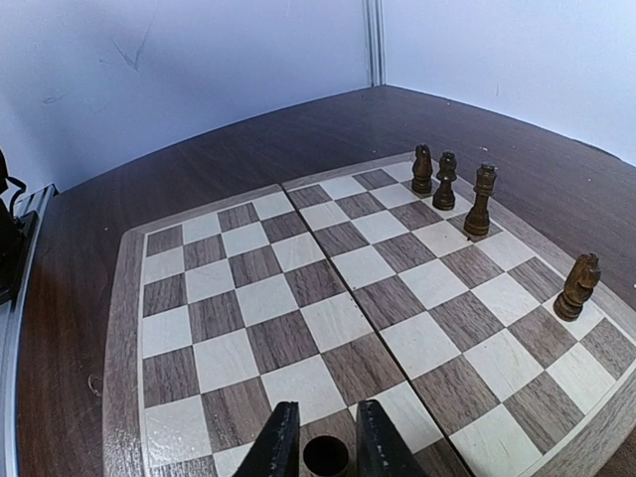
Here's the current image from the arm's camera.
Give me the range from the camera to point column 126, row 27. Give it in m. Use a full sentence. The range from the camera to point column 126, row 27 is 0.411 meters.
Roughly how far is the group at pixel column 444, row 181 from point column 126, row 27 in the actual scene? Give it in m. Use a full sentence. A string stretched from the group at pixel column 444, row 181 to point column 126, row 27 would measure 0.537 meters.
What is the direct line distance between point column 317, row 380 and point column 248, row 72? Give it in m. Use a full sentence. The distance from point column 317, row 380 to point column 248, row 72 is 0.589 meters.
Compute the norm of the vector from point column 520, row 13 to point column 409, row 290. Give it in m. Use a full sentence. The segment joining point column 520, row 13 and point column 409, row 290 has a length of 0.537 meters.
